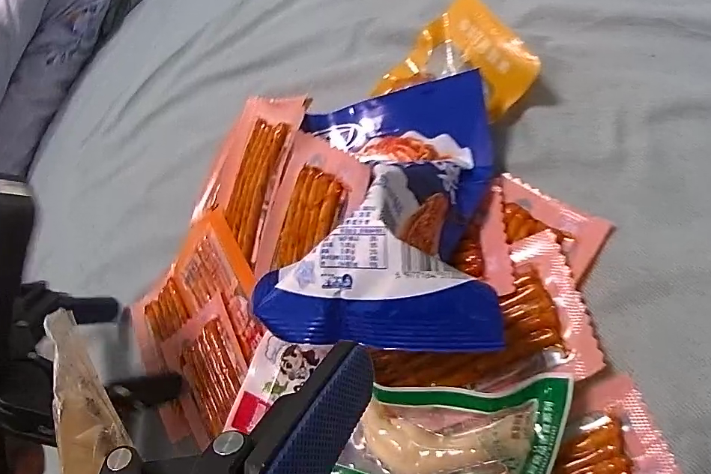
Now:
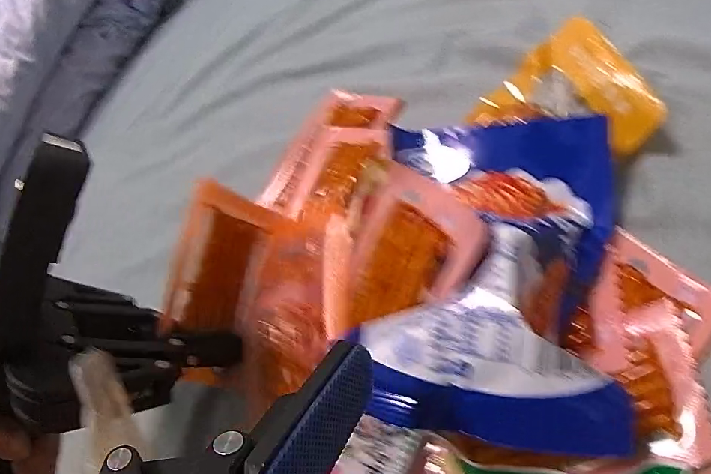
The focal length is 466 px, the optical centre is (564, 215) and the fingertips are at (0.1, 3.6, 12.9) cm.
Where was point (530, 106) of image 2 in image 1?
[423, 75]
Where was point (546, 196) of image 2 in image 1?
[434, 149]
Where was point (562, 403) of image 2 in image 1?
[430, 299]
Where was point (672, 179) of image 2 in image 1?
[552, 126]
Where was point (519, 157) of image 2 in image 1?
[411, 120]
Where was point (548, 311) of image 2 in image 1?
[429, 237]
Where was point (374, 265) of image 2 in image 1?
[289, 223]
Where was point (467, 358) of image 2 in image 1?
[348, 270]
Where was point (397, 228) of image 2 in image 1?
[307, 188]
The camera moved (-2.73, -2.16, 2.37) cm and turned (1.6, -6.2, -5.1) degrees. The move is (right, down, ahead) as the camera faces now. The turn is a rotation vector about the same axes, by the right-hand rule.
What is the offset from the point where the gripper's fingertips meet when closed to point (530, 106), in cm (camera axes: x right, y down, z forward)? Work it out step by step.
In image 1: (423, 75)
Lens distortion: too large to triangulate
Depth by eye ≈ 22.1 cm
Right of the camera = (x - centre x) × depth / focal length = (530 - 564) × 22.1 / 466 = -1.6 cm
Down from the camera = (y - centre y) × depth / focal length = (106 - 215) × 22.1 / 466 = -5.2 cm
Offset = (right, down, depth) - fingertips = (-1.6, -5.2, 22.1) - (0.1, 3.6, 12.9) = (-1.7, -8.8, 9.2) cm
Between the fingers? no
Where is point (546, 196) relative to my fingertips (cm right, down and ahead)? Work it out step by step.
In image 1: (434, 149)
Lens distortion: too large to triangulate
Depth by eye ≈ 19.9 cm
Right of the camera = (x - centre x) × depth / focal length = (546 - 564) × 19.9 / 466 = -0.8 cm
Down from the camera = (y - centre y) × depth / focal length = (196 - 215) × 19.9 / 466 = -0.8 cm
Offset = (right, down, depth) - fingertips = (-0.8, -0.8, 19.9) - (0.1, 3.6, 12.9) = (-0.9, -4.4, 7.0) cm
Between the fingers? no
